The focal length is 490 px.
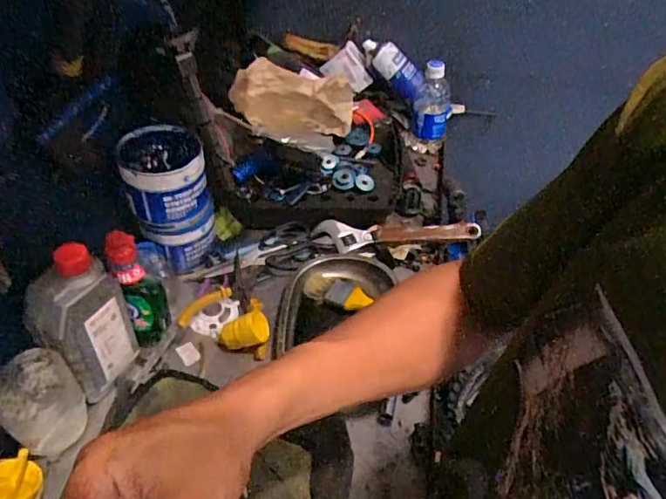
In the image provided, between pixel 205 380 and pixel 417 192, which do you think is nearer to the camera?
pixel 205 380

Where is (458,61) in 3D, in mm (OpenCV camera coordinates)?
(242, -363, 950)

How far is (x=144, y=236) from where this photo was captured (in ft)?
2.068

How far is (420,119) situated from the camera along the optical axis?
36.29 inches

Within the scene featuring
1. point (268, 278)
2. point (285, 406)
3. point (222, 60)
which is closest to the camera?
point (285, 406)

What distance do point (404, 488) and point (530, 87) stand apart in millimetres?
860

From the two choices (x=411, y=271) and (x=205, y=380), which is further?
(x=411, y=271)

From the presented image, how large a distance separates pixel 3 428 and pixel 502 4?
91.5 cm

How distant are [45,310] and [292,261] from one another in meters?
0.329

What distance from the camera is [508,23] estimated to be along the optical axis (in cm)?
89.0

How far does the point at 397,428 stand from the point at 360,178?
0.375 meters

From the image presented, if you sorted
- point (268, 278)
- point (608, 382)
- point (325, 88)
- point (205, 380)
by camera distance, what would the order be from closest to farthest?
point (608, 382) → point (205, 380) → point (268, 278) → point (325, 88)

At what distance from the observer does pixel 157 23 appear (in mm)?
540

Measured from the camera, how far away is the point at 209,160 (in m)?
0.696

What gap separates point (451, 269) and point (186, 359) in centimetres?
36.0

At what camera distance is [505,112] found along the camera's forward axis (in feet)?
3.482

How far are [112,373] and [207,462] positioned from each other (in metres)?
0.340

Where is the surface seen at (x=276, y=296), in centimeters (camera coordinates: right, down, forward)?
(-7.9, 6.6, 69.2)

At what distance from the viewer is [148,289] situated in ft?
1.828

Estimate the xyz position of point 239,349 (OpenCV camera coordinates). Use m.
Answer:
(-0.116, 0.124, 0.609)

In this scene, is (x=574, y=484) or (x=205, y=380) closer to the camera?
(x=574, y=484)

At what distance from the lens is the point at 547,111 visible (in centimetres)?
109.4

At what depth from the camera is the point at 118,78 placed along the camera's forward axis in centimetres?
56.4
